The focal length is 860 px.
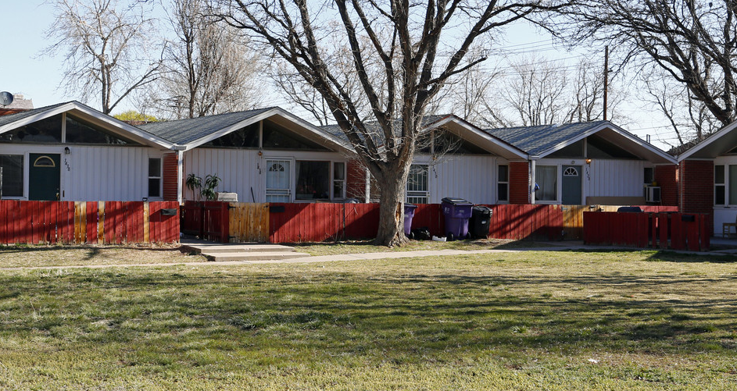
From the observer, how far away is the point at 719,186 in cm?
2684

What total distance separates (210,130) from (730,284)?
15865 mm

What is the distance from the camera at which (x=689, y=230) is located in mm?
22397

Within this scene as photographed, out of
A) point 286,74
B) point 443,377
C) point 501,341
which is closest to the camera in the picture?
point 443,377

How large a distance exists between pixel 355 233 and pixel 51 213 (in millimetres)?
8453

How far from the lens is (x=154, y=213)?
2108cm

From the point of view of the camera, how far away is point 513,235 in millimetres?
26837

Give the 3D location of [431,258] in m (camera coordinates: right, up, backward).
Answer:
(1.46, -1.46, -19.92)

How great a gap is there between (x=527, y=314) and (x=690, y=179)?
17460mm

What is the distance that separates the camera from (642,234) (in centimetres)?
2372

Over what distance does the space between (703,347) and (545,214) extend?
18.0 meters

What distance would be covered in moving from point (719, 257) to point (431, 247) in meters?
7.45

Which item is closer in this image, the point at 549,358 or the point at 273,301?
the point at 549,358

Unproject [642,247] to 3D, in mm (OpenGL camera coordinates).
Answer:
(7434, -1421, -23544)

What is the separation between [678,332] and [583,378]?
8.87ft

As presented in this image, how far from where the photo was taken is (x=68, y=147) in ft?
79.1

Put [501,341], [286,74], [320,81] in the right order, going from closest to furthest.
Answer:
[501,341]
[320,81]
[286,74]

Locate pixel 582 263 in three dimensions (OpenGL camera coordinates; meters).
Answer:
(4.61, -1.46, -18.64)

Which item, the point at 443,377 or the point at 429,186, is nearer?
the point at 443,377

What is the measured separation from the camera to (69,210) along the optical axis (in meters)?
20.0

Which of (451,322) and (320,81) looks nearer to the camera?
(451,322)

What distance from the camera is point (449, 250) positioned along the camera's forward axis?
23.1 m

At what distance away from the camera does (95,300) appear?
1244 centimetres
